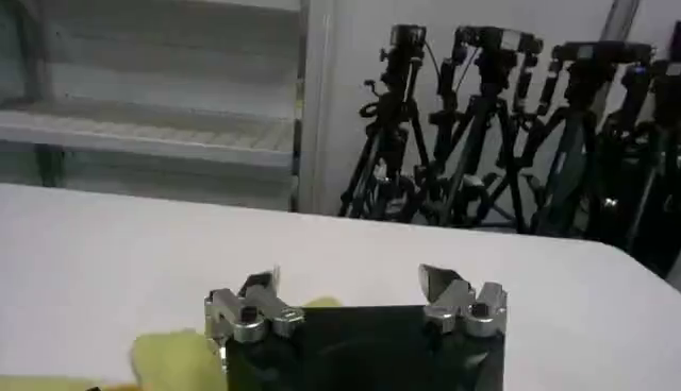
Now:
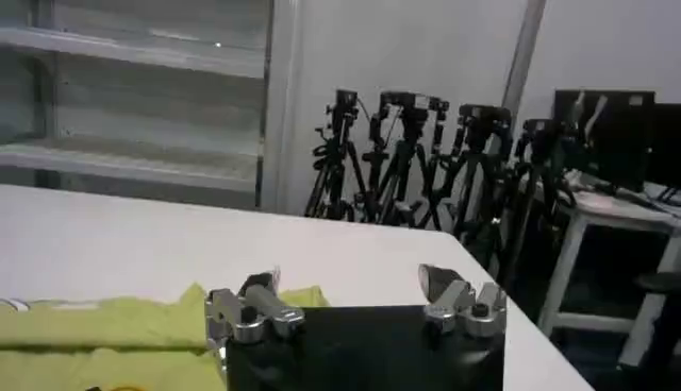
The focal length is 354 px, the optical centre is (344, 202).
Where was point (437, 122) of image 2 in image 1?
[524, 69]
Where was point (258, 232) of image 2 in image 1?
[311, 256]
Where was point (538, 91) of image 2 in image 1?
[654, 23]
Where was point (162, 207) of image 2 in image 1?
[154, 210]
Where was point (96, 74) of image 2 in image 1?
[91, 21]
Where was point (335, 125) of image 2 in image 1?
[393, 76]
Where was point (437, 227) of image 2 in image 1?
[516, 206]
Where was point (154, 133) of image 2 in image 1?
[166, 93]
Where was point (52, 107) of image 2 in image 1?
[44, 65]
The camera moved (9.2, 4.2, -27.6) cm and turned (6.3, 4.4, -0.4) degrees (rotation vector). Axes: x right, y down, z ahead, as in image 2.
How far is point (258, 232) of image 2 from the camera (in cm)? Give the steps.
Match in image 1: (311, 256)
Lens distortion: small
With the camera's turn undone = (311, 256) rotated by (-6.3, -4.4, 0.4) degrees = (282, 297)
Parallax in y = 297 - 232 = 65 px
Pixels from centre = 297 - 202 = 95 px
Depth = (focal length × move down - pixels from centre × move ahead) / parallax = (354 × 4.2 - 95 × (-27.6)) / 65 = (1486.8 - (-2622)) / 65 = 4108.8 / 65 = 63.2 cm
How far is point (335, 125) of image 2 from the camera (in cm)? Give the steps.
Match in image 1: (393, 76)
Lens distortion: small
With the camera's turn undone = (393, 76) rotated by (-6.3, -4.4, 0.4) degrees = (365, 119)
Parallax in x = 365 - 335 = 30 px
Pixels from centre = 365 - 344 = 21 px
Depth = (focal length × move right - pixels from centre × move ahead) / parallax = (354 × 9.2 - 21 × (-27.6)) / 30 = (3256.8 - (-579.6)) / 30 = 3836.4 / 30 = 127.9 cm
